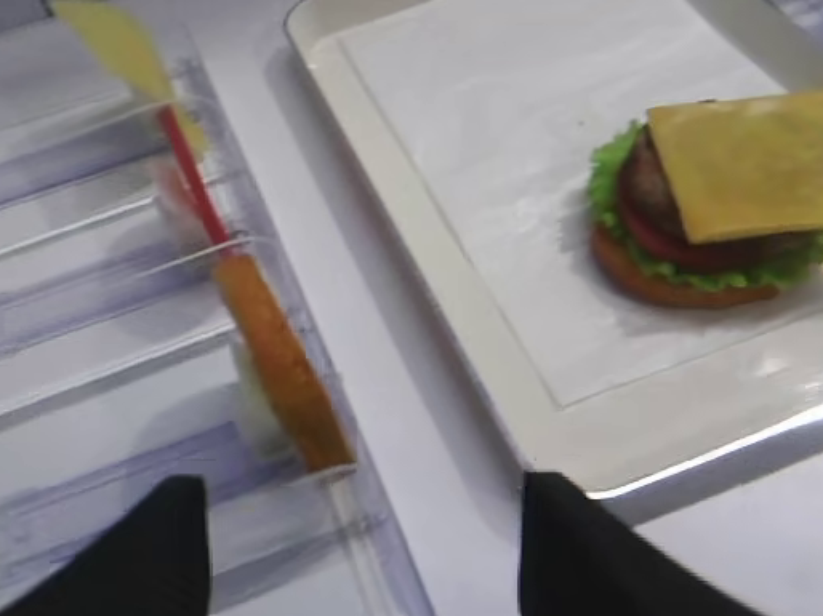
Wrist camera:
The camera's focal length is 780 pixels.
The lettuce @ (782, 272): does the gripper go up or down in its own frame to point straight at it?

down

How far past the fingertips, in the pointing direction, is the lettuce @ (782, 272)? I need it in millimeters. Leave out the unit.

228

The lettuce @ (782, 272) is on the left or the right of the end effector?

right

